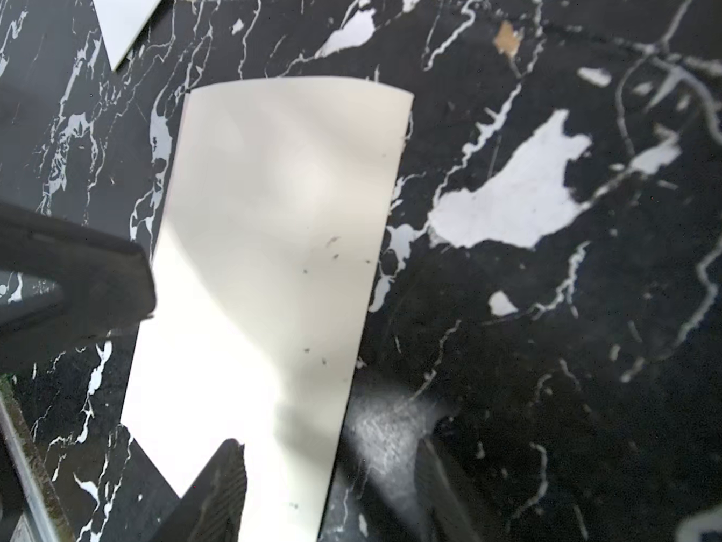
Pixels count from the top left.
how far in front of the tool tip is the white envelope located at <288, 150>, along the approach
approx. 0.067 meters
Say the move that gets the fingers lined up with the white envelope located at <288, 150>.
left by 0.017 meters, then up by 0.059 meters
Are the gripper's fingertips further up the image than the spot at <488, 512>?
yes
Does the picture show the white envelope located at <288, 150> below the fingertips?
no
